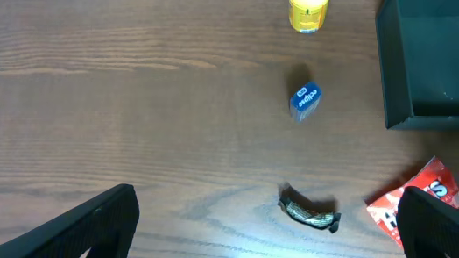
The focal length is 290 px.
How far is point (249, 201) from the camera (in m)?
0.40
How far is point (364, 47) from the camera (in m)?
0.44
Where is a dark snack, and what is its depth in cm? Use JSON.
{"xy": [321, 221], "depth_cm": 35.3}
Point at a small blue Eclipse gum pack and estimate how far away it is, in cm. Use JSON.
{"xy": [304, 101], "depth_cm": 34.8}
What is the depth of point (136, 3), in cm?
50.0
